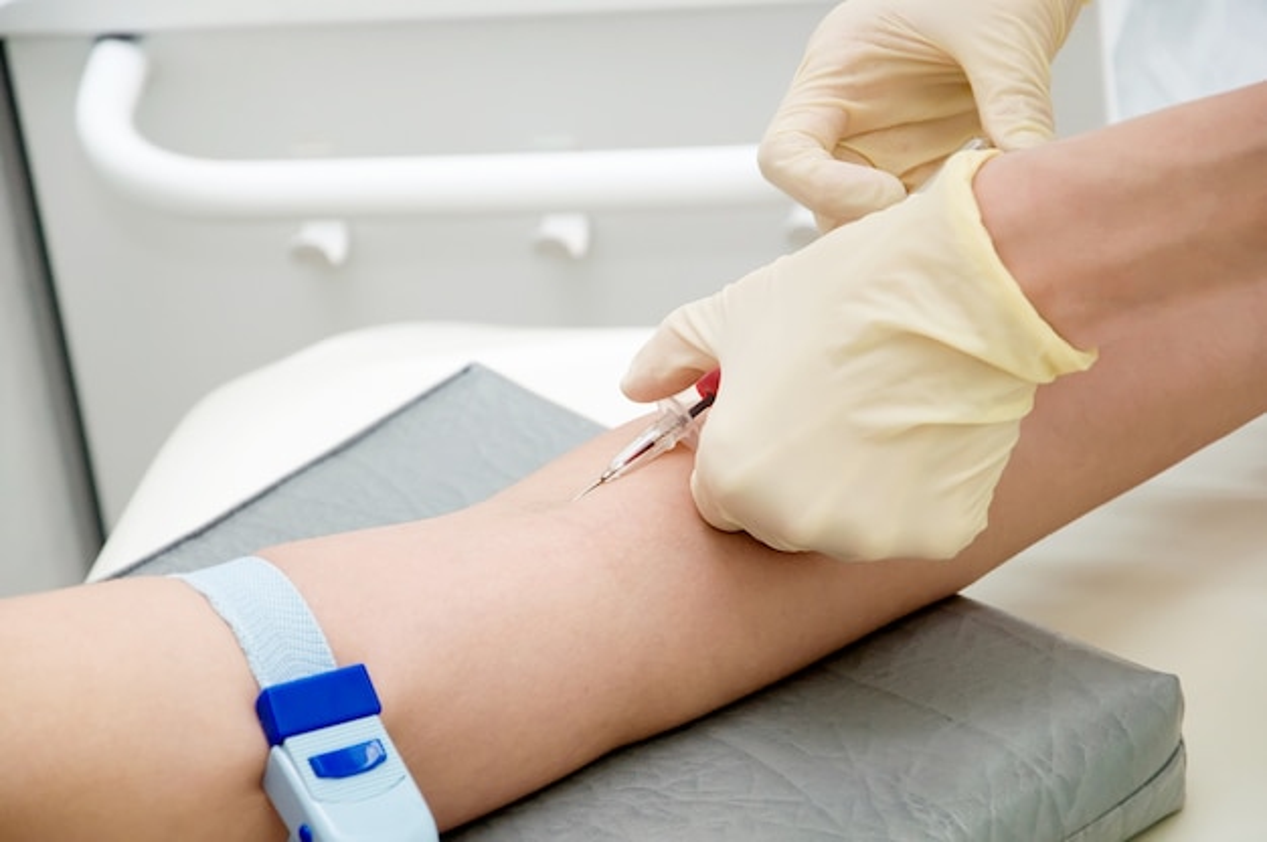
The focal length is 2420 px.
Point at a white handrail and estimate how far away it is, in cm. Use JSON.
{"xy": [385, 173], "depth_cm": 116.6}
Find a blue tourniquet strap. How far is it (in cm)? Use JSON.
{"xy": [266, 620], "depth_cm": 71.9}
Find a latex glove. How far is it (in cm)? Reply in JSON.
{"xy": [865, 381], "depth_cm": 74.1}
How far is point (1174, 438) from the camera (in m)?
0.87
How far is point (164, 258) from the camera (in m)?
1.38
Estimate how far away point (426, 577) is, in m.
0.76
